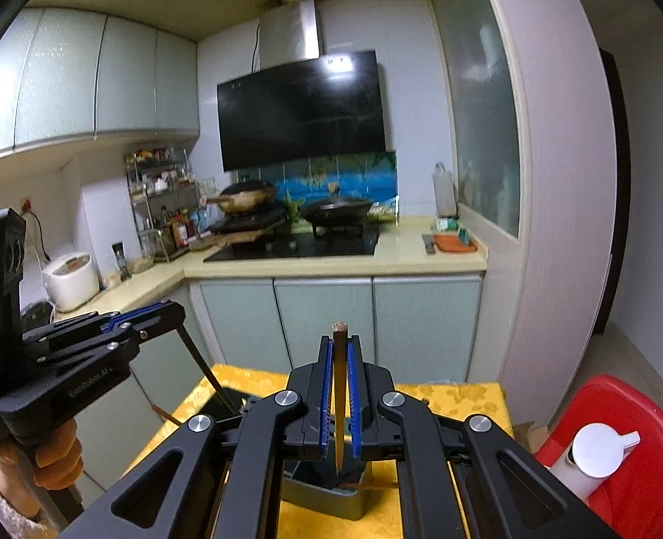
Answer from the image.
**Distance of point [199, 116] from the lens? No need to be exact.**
138 cm

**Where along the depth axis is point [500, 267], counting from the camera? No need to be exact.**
69 cm

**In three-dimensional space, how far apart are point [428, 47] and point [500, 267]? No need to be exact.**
118 cm

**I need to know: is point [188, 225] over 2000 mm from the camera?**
Nope

